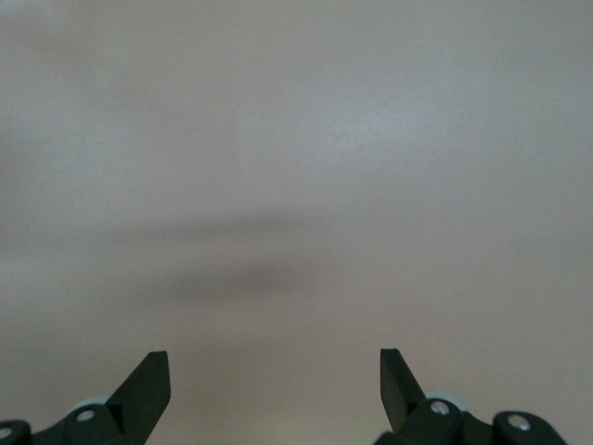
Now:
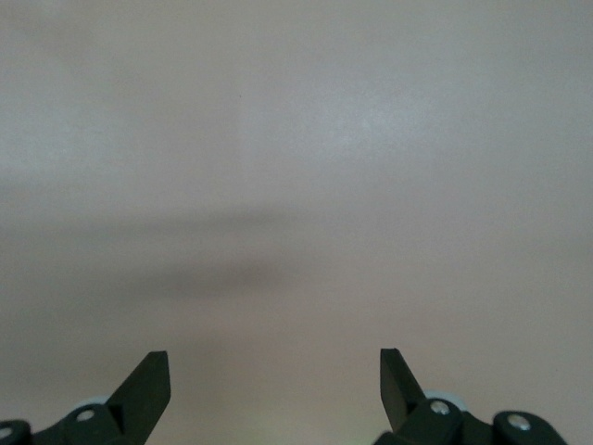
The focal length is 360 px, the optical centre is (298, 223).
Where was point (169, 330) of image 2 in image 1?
[172, 336]
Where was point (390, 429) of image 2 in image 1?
on the gripper
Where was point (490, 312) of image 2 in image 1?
[494, 316]
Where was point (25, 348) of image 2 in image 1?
[33, 355]
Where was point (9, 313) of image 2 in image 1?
[17, 321]
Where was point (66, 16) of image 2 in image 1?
[68, 30]
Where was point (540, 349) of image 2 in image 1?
[547, 352]
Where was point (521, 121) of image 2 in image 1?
[521, 122]
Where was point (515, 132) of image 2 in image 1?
[515, 133]
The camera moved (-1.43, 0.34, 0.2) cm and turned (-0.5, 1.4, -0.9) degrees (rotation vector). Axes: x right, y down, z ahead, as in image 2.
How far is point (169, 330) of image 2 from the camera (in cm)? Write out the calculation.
Same point in image 1: (172, 336)
Lens distortion: small
With the camera's turn undone = (172, 336) rotated by (0.5, -1.4, 0.9) degrees = (161, 331)
Shift in x = 161 - 169 = -8 px, too small to triangulate
Estimated depth ≈ 62.7 cm
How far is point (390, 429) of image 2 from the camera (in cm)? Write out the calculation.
Same point in image 1: it moves with the camera, so can't triangulate
Estimated depth ≈ 65.6 cm
